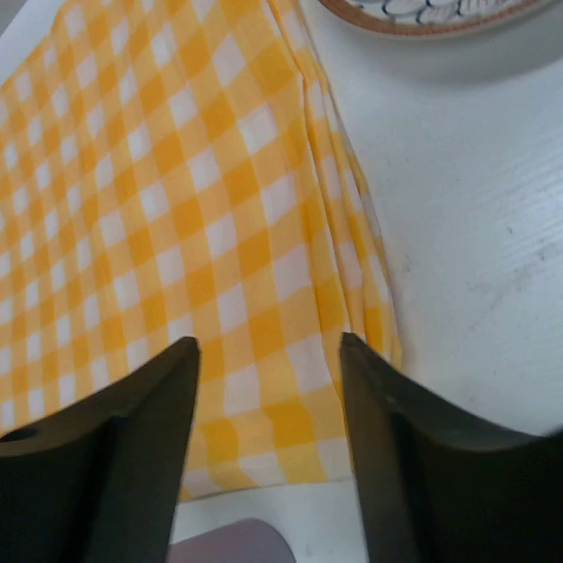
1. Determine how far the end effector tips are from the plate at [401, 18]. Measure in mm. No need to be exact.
177 mm
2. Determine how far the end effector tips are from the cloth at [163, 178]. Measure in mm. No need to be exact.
233 mm
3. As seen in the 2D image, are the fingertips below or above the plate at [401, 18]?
below
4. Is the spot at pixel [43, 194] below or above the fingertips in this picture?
above
